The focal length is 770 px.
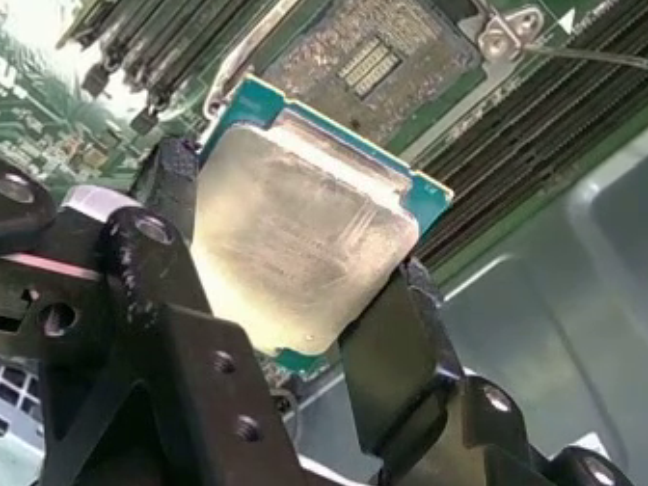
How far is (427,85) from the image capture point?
27.3 cm

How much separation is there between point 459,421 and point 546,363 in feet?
0.51

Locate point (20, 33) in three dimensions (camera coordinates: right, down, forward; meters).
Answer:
(-0.103, -0.071, 0.253)

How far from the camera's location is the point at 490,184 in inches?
11.68

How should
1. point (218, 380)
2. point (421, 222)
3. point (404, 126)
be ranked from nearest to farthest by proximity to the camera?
point (218, 380), point (421, 222), point (404, 126)

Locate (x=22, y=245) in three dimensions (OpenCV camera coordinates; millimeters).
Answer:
(-40, 0, 97)

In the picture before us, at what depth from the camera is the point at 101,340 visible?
105 millimetres

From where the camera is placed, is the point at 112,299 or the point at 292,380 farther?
the point at 292,380

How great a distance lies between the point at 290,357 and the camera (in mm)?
160

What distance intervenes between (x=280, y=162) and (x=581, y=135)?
0.606 ft

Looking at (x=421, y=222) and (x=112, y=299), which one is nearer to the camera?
(x=112, y=299)

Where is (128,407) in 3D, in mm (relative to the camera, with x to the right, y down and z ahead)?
(-23, 20, 88)

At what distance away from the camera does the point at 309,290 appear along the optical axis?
0.493 feet

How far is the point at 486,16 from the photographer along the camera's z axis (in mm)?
263

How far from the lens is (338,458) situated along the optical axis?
303 mm

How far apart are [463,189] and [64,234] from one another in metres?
0.21

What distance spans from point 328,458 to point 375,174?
0.634 ft

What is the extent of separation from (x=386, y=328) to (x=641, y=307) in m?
0.13

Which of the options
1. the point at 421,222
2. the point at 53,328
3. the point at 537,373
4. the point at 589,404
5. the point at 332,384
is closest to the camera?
the point at 53,328

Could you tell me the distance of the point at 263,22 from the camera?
257 millimetres

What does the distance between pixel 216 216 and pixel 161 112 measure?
0.14 metres

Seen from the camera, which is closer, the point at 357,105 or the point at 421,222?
the point at 421,222

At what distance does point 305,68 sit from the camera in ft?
0.87
